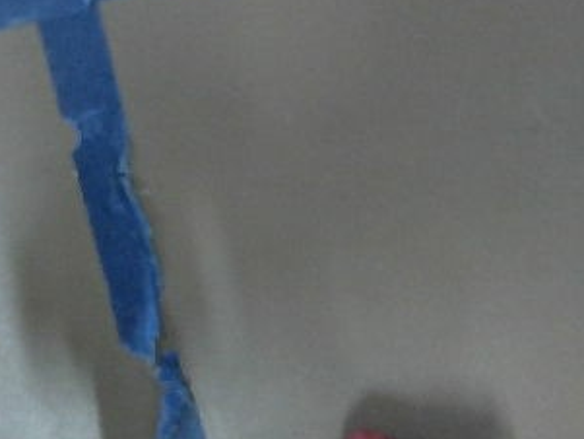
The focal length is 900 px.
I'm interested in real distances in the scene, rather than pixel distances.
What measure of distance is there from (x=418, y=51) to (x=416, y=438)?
66mm

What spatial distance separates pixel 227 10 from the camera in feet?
0.46

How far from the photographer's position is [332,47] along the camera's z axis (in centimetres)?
14.1

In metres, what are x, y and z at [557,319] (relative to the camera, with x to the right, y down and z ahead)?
(0.045, 0.017, 0.154)

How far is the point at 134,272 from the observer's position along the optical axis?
148 millimetres

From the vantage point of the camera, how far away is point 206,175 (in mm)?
145

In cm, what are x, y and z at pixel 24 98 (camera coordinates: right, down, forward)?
(-4.2, -1.9, 14.1)

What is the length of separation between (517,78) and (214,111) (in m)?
0.05

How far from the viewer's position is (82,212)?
0.15 m

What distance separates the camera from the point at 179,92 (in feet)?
0.47

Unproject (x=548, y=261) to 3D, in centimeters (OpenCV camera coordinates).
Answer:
(4.3, 0.7, 15.1)

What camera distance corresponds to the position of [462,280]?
0.15 metres

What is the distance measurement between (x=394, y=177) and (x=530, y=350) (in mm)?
38

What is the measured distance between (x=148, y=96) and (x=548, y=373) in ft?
0.27

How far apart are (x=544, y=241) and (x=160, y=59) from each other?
0.07 meters

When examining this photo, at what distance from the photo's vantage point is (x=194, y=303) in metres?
0.15

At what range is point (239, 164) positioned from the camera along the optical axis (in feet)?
0.48

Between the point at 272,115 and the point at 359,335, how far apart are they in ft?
0.13
